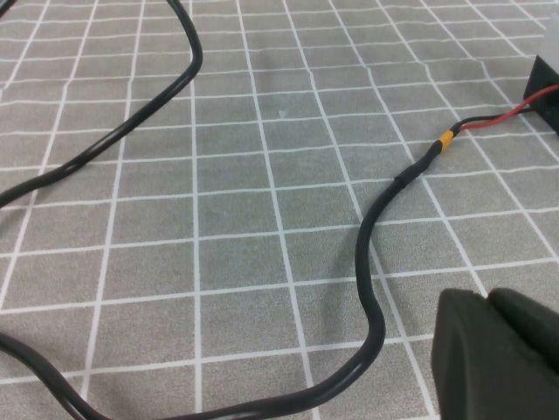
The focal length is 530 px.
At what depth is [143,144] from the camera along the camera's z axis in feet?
1.211

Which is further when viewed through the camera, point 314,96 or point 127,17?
point 127,17

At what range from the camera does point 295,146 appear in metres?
0.361

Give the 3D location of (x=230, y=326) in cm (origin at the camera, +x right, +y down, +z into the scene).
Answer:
(-2.5, 5.4, 25.8)

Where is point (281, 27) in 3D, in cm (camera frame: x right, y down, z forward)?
(0.0, -17.4, 49.4)

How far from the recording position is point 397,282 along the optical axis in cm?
27.3

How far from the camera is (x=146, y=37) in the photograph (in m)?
0.486

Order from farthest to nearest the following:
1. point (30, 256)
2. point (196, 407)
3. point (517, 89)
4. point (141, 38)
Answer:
point (141, 38)
point (517, 89)
point (30, 256)
point (196, 407)

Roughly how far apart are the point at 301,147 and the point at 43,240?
0.170m

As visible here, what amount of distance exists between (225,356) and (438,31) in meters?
0.364

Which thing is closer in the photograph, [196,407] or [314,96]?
[196,407]

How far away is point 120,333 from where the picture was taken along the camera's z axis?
260mm

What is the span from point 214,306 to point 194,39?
10.39 inches

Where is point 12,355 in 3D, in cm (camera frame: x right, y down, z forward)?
(-12.4, 6.5, 24.7)

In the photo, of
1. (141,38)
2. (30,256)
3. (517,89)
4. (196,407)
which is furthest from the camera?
(141,38)

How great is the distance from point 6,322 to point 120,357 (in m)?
0.067

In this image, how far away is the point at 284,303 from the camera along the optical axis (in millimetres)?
267

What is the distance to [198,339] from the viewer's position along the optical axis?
0.255 m

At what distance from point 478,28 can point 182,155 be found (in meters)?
0.301

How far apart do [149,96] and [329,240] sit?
0.202m

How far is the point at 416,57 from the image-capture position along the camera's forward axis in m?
0.445

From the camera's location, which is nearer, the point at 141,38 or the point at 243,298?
the point at 243,298

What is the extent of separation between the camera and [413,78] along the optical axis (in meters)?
0.420
